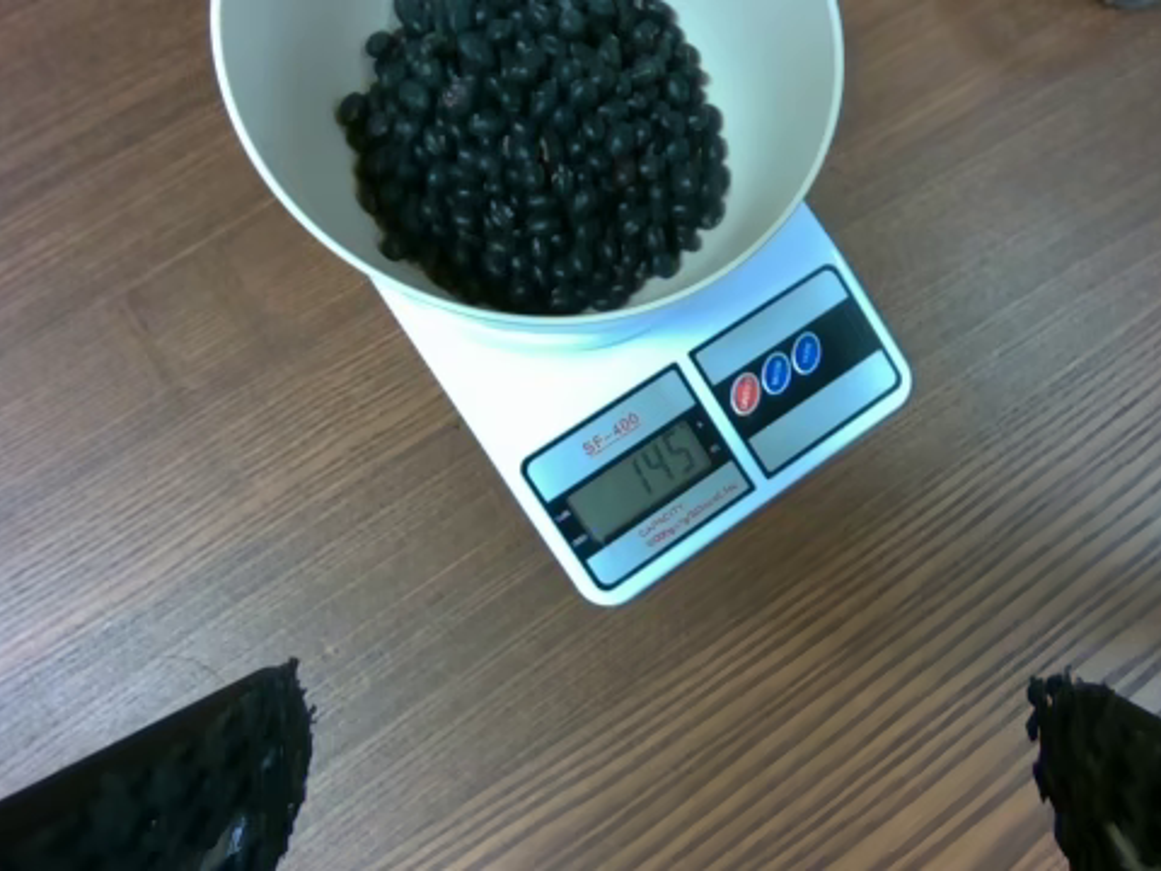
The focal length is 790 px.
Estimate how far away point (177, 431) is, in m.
0.28
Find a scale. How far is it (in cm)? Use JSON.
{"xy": [649, 434], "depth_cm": 28.2}
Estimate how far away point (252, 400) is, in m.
0.28
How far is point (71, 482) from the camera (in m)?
0.27
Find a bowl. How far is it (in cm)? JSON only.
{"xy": [293, 61], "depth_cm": 22.9}
